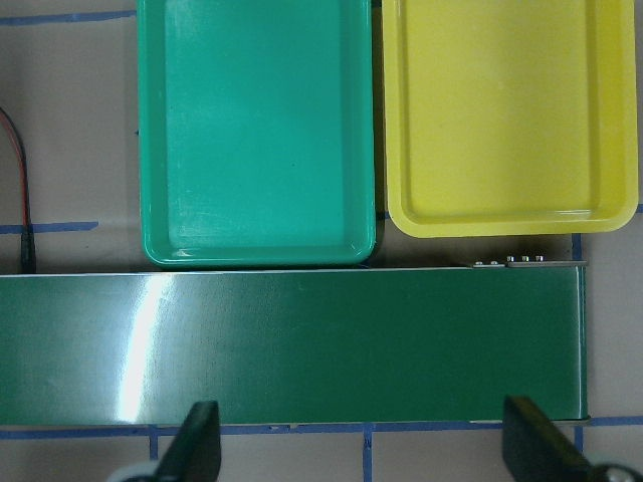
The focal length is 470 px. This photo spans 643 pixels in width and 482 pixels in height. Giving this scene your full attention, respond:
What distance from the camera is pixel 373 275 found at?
45.6 cm

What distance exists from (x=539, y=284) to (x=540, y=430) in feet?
1.196

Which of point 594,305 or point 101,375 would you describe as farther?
point 594,305

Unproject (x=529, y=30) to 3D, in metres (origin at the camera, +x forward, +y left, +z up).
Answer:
(0.513, -0.227, 0.232)

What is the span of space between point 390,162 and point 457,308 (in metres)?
0.166

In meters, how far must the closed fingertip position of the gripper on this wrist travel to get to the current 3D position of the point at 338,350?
0.302

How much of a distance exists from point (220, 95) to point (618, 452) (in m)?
0.601

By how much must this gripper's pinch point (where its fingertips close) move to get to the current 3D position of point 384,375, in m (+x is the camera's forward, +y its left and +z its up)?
(0.297, -0.048, -0.073)

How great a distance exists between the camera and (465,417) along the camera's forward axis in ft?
1.491

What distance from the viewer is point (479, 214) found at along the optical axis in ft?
1.704

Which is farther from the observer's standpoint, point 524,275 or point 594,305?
point 594,305

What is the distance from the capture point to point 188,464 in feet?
0.372

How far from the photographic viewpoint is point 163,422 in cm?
46.1

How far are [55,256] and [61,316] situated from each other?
10.3cm

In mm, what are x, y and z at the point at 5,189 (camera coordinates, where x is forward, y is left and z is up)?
(533, 365, 59)

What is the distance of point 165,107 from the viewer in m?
0.522

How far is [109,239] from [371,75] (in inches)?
13.56

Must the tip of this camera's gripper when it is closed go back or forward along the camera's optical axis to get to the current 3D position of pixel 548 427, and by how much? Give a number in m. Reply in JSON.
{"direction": "back", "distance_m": 0.037}

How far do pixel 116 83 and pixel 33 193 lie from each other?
15.7cm

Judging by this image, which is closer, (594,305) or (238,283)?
(238,283)

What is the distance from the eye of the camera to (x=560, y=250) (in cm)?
52.0

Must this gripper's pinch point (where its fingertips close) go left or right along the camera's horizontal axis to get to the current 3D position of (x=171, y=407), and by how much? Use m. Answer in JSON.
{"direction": "left", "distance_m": 0.162}

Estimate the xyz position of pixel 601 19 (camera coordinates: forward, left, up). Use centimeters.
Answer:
(50.3, -30.1, 24.0)

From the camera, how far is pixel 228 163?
0.524 metres

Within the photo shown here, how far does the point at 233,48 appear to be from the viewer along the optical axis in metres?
0.521
